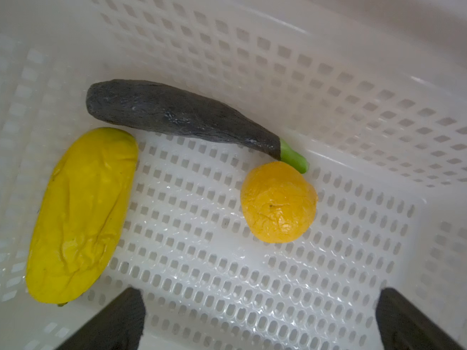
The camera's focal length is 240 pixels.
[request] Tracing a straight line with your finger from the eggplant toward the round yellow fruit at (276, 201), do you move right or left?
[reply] right
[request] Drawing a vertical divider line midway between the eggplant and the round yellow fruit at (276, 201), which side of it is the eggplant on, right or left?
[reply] left
